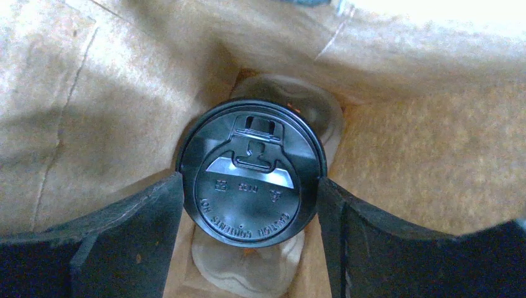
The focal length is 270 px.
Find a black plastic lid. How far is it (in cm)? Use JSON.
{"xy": [252, 162], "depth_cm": 14.2}
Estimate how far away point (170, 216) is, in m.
0.126
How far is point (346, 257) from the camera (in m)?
0.094
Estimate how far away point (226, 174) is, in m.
0.143
